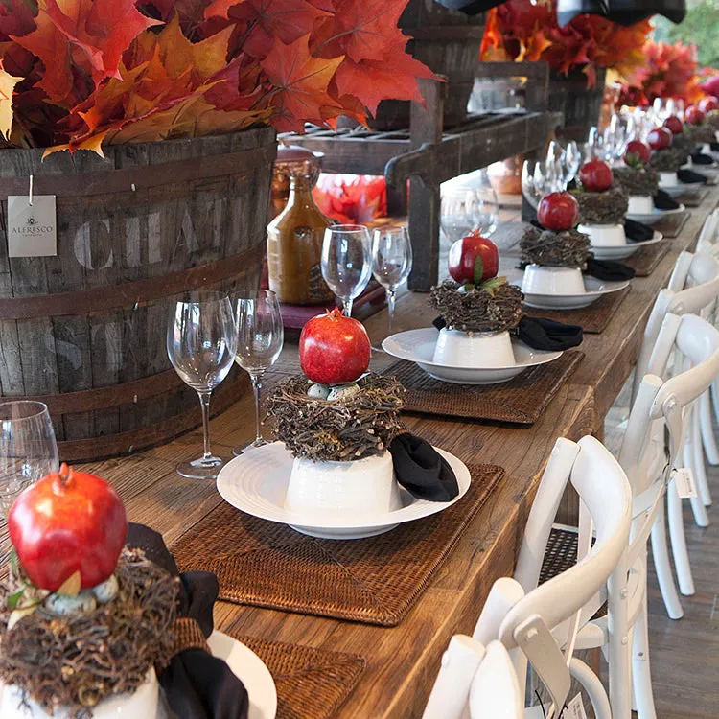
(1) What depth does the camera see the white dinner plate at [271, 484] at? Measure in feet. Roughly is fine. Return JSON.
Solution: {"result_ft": 6}
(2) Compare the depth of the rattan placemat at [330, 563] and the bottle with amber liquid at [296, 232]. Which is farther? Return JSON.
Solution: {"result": "bottle with amber liquid"}
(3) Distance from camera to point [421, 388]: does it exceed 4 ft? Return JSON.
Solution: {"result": true}
